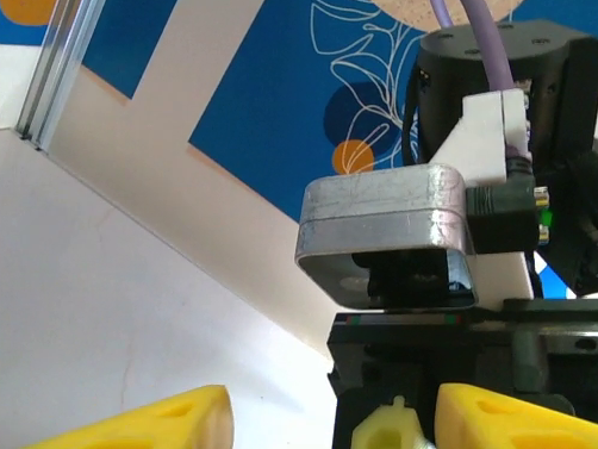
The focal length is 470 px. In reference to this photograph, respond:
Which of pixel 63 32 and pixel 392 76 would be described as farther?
pixel 63 32

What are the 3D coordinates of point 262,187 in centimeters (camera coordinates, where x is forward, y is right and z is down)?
(73.1, -5.5, -5.7)

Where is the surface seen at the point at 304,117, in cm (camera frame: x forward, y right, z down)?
(68.2, 0.9, -15.5)

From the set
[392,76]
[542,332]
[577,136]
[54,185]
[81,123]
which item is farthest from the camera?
[81,123]

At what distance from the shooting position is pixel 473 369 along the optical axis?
0.481ft

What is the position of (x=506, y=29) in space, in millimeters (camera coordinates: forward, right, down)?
(187, 85, -80)

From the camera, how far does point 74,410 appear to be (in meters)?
0.449

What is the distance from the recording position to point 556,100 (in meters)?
0.181

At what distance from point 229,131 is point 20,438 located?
0.470 meters

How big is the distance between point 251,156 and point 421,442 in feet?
2.030

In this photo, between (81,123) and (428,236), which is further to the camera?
(81,123)

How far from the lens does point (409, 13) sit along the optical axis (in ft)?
1.978

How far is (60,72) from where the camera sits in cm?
74.5

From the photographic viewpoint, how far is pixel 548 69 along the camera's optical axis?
167 mm

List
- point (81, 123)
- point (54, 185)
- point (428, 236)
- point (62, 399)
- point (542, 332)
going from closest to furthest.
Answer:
point (428, 236), point (542, 332), point (62, 399), point (54, 185), point (81, 123)

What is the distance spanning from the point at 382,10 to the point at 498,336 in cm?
56.4

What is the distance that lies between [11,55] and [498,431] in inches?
31.65

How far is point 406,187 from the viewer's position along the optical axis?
110mm

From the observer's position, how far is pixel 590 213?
200mm

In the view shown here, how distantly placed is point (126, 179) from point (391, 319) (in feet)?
2.336

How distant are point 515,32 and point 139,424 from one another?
18.9 cm

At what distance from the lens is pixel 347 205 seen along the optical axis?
11.5 cm

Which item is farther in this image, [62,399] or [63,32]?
[63,32]
